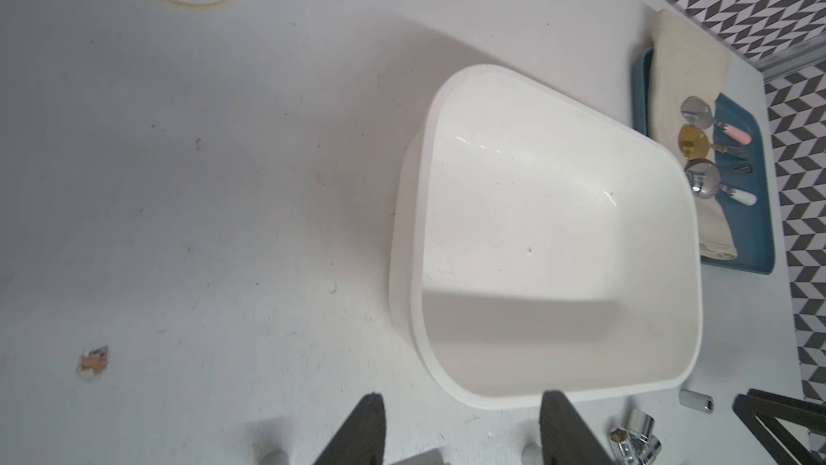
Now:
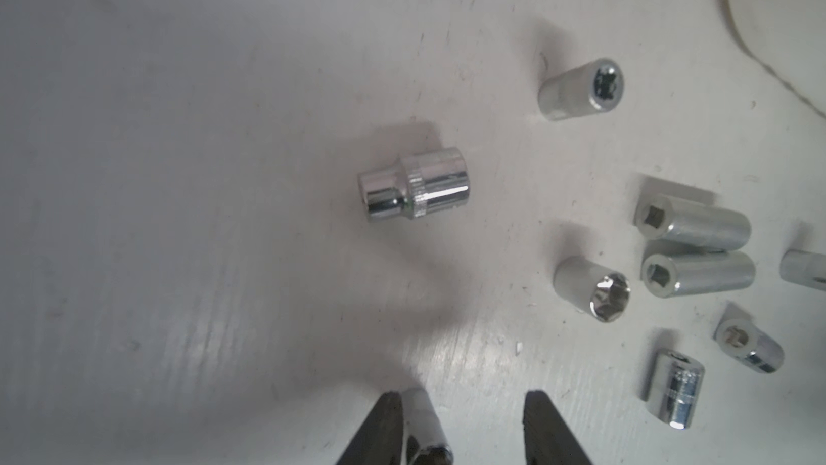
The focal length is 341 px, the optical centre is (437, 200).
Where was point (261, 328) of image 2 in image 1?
out of view
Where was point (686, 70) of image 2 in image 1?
[377, 372]
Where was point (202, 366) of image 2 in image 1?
out of view
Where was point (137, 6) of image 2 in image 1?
out of view
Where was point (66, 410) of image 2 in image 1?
out of view
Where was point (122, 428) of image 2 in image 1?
out of view
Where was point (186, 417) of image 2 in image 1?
out of view
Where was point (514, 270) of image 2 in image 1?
out of view
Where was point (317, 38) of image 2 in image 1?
out of view
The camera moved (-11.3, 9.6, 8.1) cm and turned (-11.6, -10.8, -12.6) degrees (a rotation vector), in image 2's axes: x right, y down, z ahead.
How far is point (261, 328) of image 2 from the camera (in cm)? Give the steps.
Same point in image 1: out of view, so can't triangulate
Depth by eye ~ 9.8 cm
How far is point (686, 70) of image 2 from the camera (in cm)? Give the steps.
Same point in image 1: (377, 372)
Lens distortion: small, but non-square pixels can throw off triangulation
Depth by eye ~ 13.9 cm
